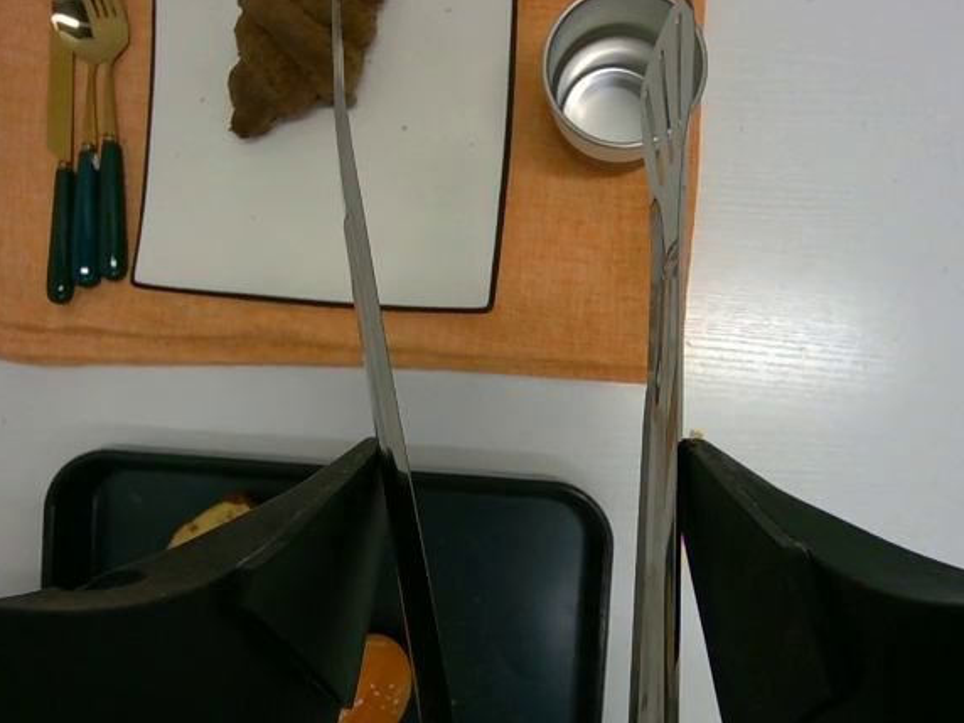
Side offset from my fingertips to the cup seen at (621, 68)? Right: 1.9 inches
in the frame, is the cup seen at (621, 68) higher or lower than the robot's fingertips Higher
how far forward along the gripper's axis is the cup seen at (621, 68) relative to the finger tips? 11.3 inches
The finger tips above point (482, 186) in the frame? No
